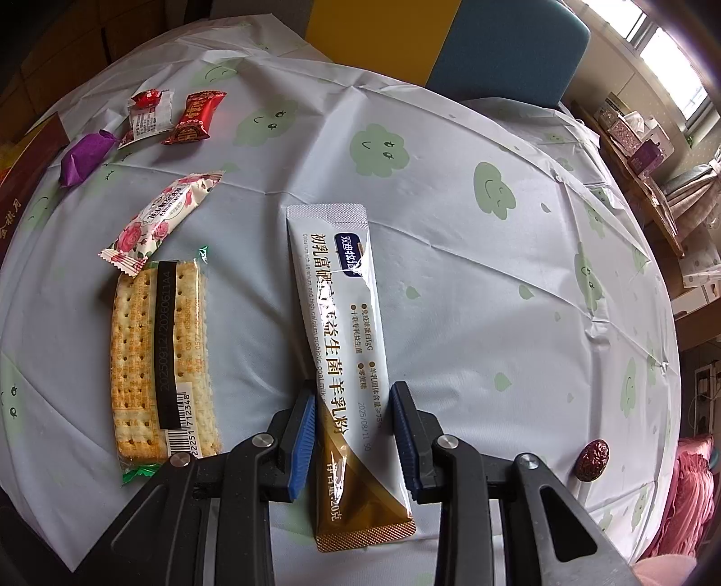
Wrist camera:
[request] At which pixel can you see the rose-print bar, and how far away, in mm? Write "null" for anything that's not in the picture.
[reply] [160, 220], 107 mm
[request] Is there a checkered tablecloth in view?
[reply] No.
[request] Can you measure the cloud-print tablecloth at pixel [473, 279] to the spot at [496, 260]? A rough figure will do. Write "null" for anything that's not in the picture.
[reply] ~29 mm.
